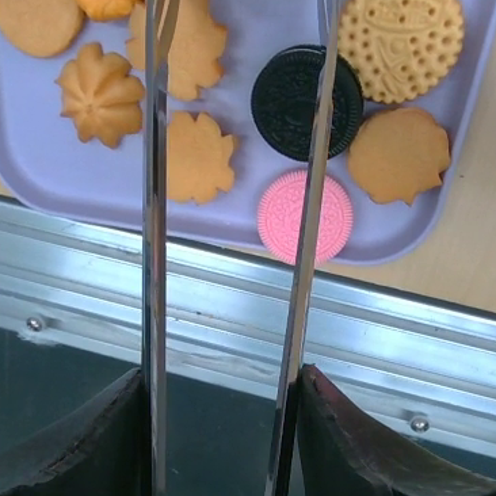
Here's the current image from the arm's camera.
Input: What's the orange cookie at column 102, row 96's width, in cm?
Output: 3.3 cm.
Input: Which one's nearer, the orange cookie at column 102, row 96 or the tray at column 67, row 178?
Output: The orange cookie.
